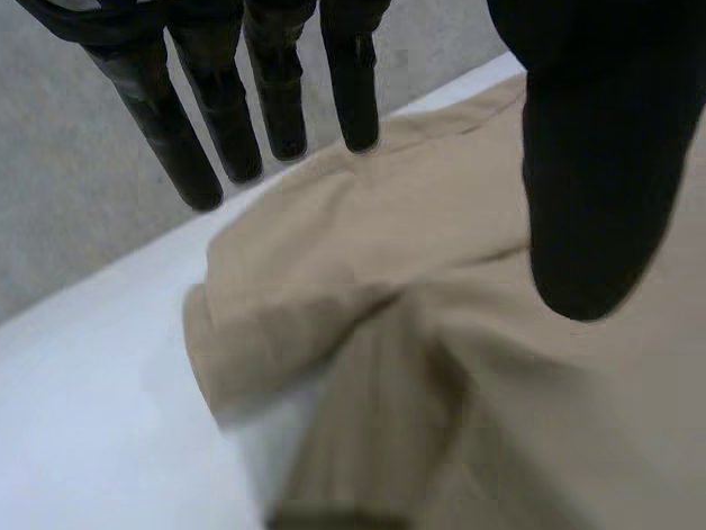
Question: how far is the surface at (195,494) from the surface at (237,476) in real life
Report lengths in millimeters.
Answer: ~23 millimeters

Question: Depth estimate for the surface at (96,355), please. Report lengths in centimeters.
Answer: ~38.4 centimeters

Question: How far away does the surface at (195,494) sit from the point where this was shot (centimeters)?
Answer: ~21.1 centimeters

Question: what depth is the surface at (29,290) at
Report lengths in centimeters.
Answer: ~60.0 centimeters

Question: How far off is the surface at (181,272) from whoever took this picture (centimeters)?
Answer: ~48.8 centimeters

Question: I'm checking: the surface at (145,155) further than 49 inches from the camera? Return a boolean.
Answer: false

